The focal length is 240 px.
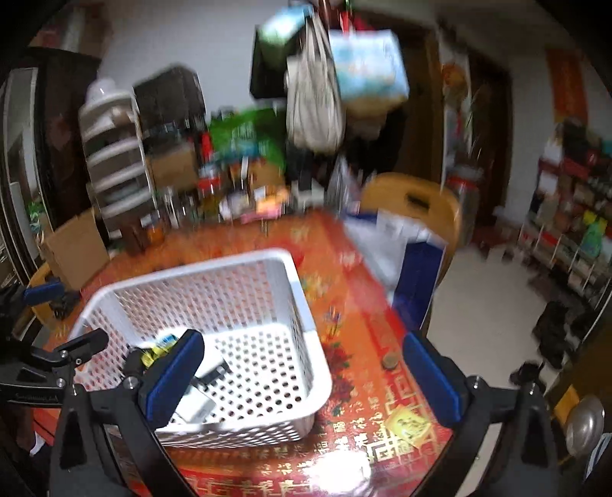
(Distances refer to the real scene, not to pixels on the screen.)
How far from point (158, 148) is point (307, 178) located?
819mm

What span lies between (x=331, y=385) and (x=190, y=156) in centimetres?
121.0

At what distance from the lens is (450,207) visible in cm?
49.4

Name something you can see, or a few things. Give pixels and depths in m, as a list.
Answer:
- basket [298, 306]: 0.204 m
- table [344, 290]: 0.407 m

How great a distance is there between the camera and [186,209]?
0.68 meters

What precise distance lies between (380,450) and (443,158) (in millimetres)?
2235

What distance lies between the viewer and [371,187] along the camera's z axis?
75.7cm

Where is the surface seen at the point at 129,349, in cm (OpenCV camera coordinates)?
(-27.2, 13.7, 27.5)

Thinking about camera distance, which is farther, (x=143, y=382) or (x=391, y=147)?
(x=391, y=147)

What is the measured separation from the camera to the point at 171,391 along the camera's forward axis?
0.246 ft

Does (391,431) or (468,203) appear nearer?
(391,431)

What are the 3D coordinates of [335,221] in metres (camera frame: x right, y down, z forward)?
(0.092, -0.116, 0.662)

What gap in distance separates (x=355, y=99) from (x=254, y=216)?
0.55m

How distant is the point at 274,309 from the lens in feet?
1.08

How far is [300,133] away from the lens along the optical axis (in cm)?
85.7

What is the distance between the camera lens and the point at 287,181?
122.8cm

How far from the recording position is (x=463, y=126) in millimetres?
1530

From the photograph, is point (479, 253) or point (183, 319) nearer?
point (183, 319)
